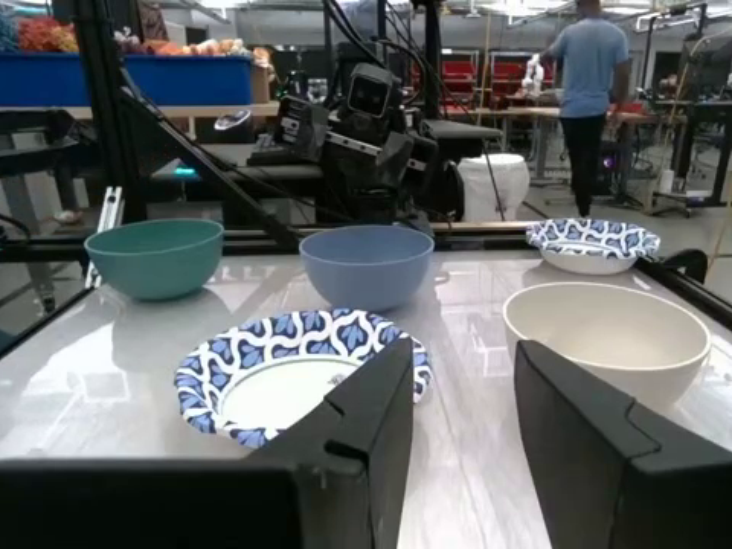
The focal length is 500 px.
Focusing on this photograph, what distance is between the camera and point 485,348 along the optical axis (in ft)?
1.619

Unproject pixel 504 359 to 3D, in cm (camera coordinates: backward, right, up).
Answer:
(-47.3, 13.7, -8.3)

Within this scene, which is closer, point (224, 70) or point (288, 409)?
point (288, 409)

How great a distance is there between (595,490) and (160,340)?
531 mm

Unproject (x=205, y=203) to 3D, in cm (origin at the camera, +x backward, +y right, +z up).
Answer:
(-88.1, -27.8, 12.4)

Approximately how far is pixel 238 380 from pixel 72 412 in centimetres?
13.5

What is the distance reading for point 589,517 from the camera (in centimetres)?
6.6

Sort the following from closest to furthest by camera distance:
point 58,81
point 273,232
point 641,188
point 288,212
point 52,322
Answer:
1. point 52,322
2. point 273,232
3. point 288,212
4. point 58,81
5. point 641,188

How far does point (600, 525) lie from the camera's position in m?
0.062

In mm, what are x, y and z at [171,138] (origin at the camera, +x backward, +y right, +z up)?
(-766, -291, 206)

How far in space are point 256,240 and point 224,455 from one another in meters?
0.509

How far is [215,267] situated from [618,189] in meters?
4.176

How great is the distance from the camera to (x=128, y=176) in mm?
773

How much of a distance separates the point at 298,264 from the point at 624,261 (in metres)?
0.477

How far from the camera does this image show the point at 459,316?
56.5 centimetres

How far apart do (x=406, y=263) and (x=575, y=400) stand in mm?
474

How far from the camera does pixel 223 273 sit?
72.5 cm

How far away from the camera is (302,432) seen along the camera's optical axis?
2.55 inches

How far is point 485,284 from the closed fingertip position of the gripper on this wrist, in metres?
0.572

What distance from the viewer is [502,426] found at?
0.377 m

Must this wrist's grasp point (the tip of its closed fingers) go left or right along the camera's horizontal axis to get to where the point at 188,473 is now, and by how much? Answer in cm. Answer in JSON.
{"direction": "left", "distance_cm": 3.3}

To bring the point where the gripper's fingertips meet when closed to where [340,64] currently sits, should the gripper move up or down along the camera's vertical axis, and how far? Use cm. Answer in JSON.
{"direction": "up", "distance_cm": 27.2}

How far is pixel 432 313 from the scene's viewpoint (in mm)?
577

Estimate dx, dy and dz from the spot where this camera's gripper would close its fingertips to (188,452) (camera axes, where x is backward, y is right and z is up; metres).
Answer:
(-0.260, -0.149, -0.110)

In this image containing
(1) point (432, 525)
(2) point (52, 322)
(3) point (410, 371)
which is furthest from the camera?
(2) point (52, 322)

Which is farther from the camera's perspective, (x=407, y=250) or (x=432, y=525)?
(x=407, y=250)
